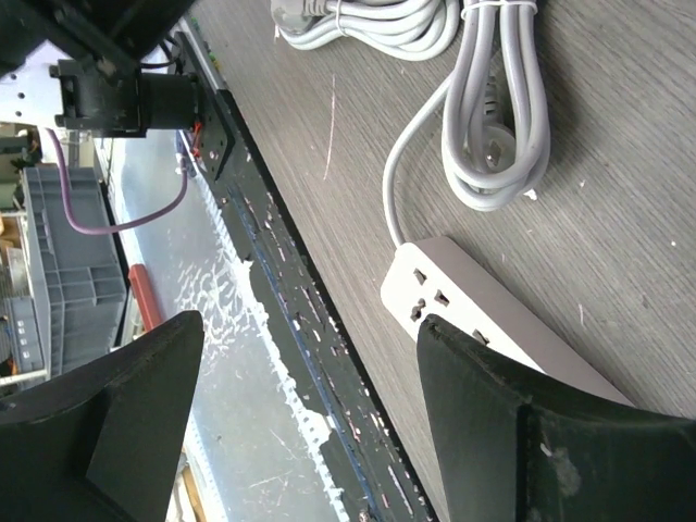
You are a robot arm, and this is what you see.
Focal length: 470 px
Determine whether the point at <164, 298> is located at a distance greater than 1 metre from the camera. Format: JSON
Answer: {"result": false}
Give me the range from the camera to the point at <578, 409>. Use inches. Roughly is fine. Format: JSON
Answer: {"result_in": 3}
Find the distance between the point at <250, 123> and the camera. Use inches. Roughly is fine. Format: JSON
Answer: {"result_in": 19}
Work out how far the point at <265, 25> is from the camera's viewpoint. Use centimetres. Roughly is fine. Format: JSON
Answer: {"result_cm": 42}
